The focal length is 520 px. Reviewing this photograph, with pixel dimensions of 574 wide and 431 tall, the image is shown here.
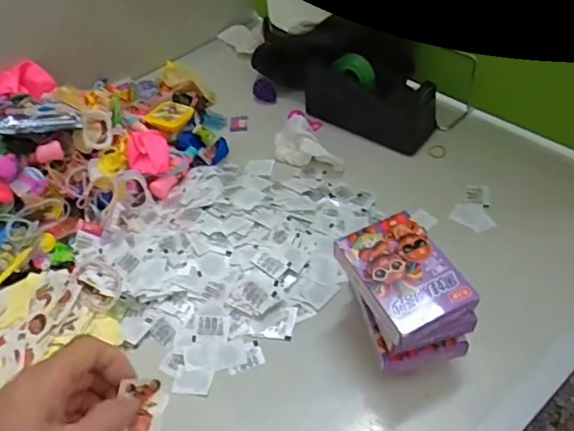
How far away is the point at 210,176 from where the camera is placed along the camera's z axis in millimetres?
554

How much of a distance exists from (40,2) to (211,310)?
487 mm

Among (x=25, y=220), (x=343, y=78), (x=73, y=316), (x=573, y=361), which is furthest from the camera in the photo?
(x=343, y=78)

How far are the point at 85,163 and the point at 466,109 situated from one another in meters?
0.440

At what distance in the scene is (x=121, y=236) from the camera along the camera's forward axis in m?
0.524

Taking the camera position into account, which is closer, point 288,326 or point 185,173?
point 288,326

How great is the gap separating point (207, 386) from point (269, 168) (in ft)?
0.853

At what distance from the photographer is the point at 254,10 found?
2.742 ft

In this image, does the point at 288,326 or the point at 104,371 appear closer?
the point at 104,371

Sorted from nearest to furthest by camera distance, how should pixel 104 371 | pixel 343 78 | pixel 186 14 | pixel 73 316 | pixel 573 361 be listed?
1. pixel 104 371
2. pixel 573 361
3. pixel 73 316
4. pixel 343 78
5. pixel 186 14

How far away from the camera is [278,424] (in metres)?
0.417

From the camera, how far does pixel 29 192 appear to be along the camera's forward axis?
0.519 metres

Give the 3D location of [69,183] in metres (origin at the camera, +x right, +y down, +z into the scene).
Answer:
(-0.230, -0.034, 0.542)

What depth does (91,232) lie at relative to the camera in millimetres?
528

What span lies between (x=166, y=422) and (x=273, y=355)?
102 millimetres

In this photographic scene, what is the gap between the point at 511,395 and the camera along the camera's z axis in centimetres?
40.5

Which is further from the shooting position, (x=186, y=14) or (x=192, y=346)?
(x=186, y=14)

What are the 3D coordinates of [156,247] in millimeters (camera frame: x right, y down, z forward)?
(-125, 30, 495)

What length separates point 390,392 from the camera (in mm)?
415

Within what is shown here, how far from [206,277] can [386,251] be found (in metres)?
0.173

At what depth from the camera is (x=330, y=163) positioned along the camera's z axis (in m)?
0.581

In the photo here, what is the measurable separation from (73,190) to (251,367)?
10.67 inches

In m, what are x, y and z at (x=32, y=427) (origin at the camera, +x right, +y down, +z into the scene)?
(-0.129, 0.107, 0.261)
